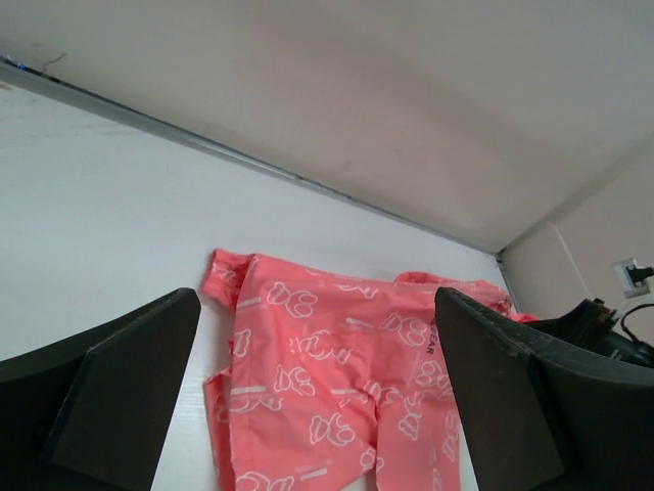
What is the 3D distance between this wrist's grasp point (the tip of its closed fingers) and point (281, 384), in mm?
343

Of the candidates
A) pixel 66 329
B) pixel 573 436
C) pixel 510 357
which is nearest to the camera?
pixel 573 436

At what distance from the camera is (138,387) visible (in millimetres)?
105

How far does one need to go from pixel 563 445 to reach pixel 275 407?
16.15 inches

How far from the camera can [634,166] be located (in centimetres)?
83.3

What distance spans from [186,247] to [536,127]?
0.668 metres

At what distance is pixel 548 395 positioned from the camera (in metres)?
0.074

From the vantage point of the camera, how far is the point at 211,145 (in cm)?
69.7

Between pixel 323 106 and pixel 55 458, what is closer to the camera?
pixel 55 458

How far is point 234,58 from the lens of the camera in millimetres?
597

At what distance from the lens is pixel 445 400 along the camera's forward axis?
0.586 metres

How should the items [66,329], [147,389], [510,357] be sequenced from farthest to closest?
[66,329], [147,389], [510,357]

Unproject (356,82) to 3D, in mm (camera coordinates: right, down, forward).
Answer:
(42, -273, 646)

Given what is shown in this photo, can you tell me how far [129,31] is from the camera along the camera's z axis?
0.552 metres

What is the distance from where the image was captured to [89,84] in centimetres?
60.8

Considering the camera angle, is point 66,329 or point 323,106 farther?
point 323,106

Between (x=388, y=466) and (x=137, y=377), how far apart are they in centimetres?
48.6

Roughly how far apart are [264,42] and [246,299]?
14.78 inches

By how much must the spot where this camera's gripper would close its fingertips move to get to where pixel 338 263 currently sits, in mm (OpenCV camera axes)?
(21, 5, 557)

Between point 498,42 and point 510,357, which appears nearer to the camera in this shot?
point 510,357

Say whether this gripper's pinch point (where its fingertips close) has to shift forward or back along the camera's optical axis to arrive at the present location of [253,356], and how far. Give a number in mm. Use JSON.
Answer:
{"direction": "forward", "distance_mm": 312}

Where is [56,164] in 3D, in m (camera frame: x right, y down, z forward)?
(-0.362, -0.115, 0.524)

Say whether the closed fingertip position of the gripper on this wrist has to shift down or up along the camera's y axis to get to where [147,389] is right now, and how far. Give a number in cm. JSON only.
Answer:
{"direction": "down", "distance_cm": 2.2}

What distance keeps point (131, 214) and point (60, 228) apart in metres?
0.086

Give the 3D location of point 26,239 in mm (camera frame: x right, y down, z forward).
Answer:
(-348, -13, 453)

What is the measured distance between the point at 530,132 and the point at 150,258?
70.7 cm

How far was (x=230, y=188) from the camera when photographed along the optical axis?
0.668m
